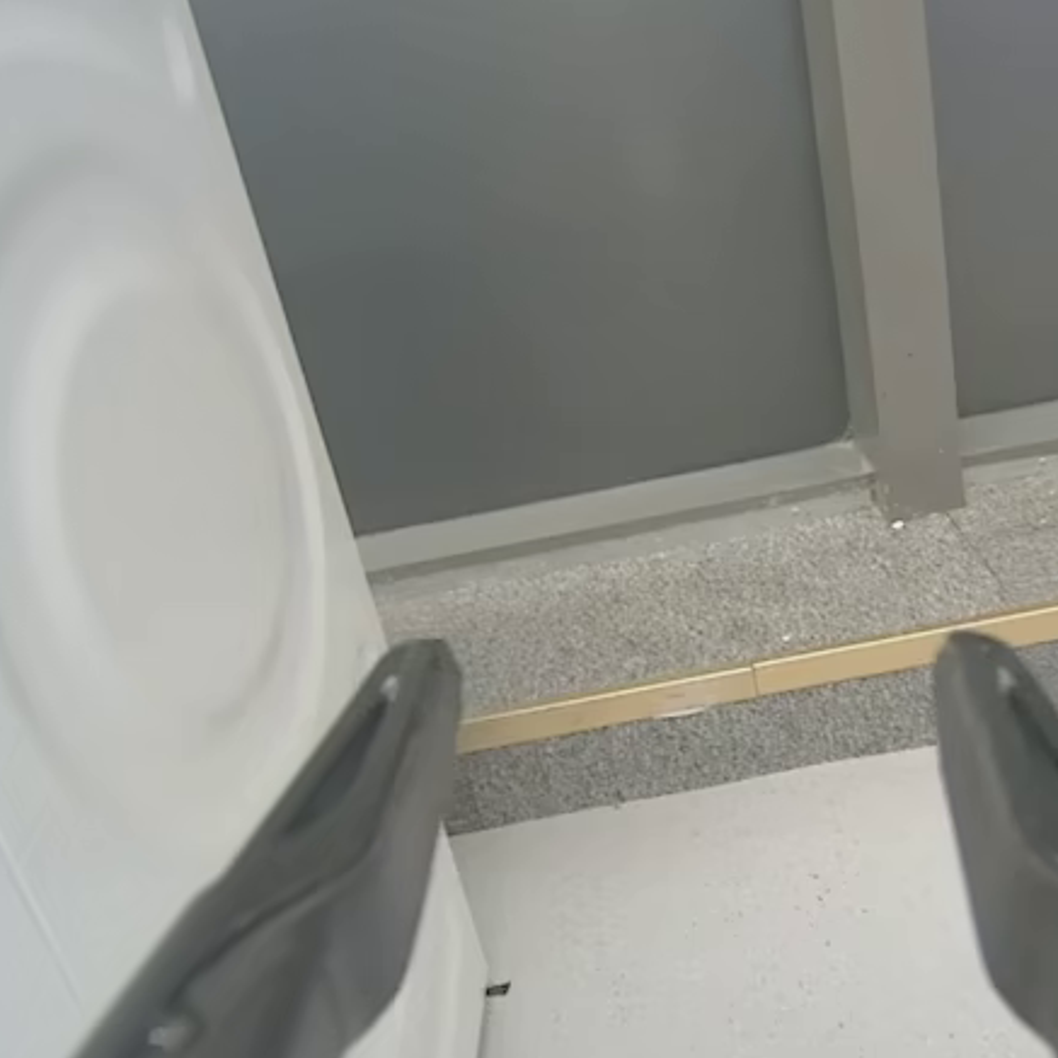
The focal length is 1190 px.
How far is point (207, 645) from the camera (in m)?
0.526
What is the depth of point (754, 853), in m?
1.023
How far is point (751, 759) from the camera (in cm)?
110.6
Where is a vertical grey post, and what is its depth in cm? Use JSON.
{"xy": [860, 131], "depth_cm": 114.0}
